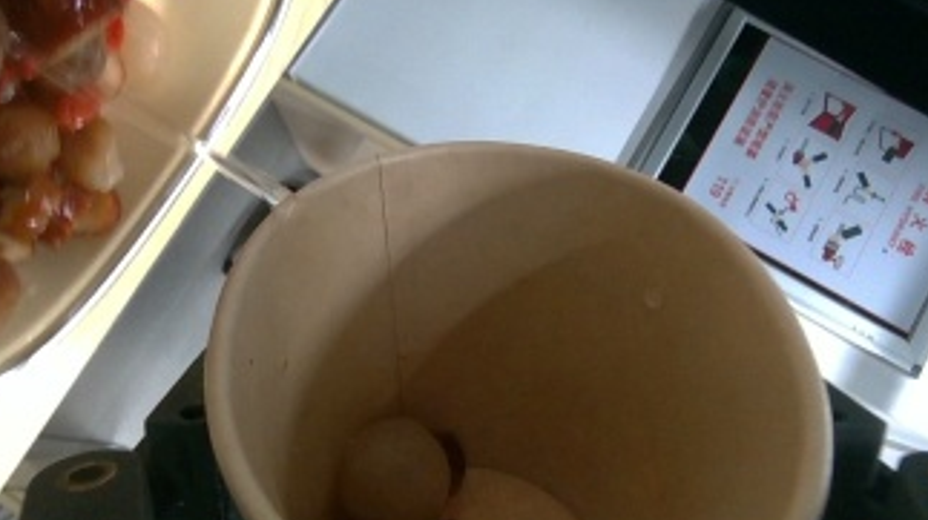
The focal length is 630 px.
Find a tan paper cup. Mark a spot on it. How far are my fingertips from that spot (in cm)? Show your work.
Where the fingertips would meet: pixel (473, 346), depth ≈ 11.2 cm
Tan paper cup: pixel (489, 288), depth ≈ 11.5 cm
Ahead = object depth - fingertip depth = 11.5 - 11.2 = 0.3 cm
Right of the fingertips ≈ 0.3 cm
Down from the fingertips ≈ -1.0 cm
Total distance = sqrt(ahead^2 + right^2 + down^2) = sqrt(0.3^2 + 0.3^2 + (-1.0)^2) = 1.1 cm
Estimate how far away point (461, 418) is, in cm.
14.4
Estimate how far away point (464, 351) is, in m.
0.129
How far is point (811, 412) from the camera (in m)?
0.070
